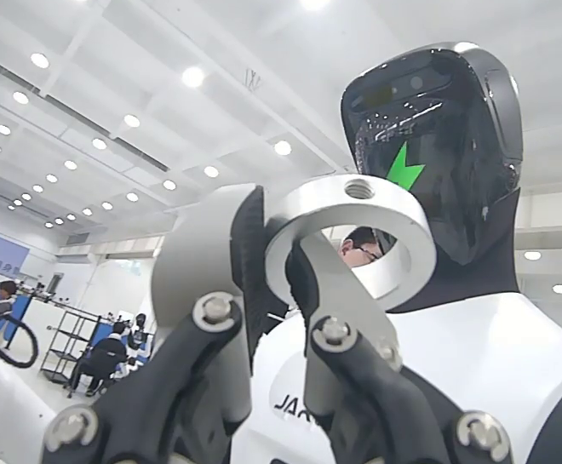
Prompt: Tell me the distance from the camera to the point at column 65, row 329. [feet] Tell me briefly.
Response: Close to 20 feet.

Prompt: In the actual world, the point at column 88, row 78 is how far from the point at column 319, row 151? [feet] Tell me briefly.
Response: I get 12 feet.

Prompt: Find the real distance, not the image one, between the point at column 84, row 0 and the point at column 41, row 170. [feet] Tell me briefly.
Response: It's about 12 feet.

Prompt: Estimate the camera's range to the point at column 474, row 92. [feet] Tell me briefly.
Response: Approximately 1 foot.

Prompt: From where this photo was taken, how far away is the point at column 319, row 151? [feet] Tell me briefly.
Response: The depth is 20 feet.

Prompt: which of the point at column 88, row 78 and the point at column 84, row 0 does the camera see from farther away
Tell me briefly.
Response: I think the point at column 88, row 78.

